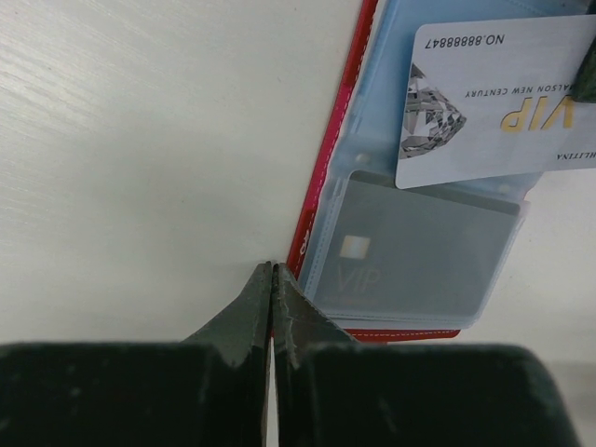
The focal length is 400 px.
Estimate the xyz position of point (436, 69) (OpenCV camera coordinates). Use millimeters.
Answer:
(42, -47, 124)

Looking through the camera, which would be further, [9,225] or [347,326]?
[347,326]

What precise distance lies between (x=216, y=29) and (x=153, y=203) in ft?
0.180

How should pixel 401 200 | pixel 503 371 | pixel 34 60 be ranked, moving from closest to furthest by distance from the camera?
pixel 503 371
pixel 34 60
pixel 401 200

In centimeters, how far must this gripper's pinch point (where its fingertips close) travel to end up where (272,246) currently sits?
0.9

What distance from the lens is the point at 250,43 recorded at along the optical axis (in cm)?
11.7

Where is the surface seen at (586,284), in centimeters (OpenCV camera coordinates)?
(16.3, 3.5, 23.6)

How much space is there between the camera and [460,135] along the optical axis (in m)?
0.135

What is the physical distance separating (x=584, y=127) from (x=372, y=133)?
7.0 cm

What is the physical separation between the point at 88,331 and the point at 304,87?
0.110 m

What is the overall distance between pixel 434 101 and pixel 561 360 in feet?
0.724

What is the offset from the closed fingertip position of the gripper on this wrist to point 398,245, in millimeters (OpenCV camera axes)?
(48, -9, 7)

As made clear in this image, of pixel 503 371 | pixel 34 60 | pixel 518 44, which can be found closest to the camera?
pixel 503 371

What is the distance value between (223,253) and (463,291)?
4.22 inches

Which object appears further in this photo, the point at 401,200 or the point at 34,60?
the point at 401,200

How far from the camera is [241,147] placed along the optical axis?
0.128 metres

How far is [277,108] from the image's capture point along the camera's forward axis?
12.8 centimetres

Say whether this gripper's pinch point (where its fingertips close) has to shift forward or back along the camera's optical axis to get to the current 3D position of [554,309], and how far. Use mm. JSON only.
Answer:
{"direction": "forward", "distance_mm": 85}

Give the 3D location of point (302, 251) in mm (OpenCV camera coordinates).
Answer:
(1, 10, 148)

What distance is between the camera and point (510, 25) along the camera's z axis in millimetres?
119

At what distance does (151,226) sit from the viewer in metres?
0.128

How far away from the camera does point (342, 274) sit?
0.502 ft

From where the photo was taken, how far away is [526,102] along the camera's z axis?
0.430 ft

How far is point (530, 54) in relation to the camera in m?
0.123

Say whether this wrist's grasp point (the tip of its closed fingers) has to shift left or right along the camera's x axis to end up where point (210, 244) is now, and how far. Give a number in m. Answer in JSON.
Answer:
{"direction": "left", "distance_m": 0.020}

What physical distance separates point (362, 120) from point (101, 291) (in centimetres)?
10.4

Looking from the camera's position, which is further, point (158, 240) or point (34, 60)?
point (158, 240)
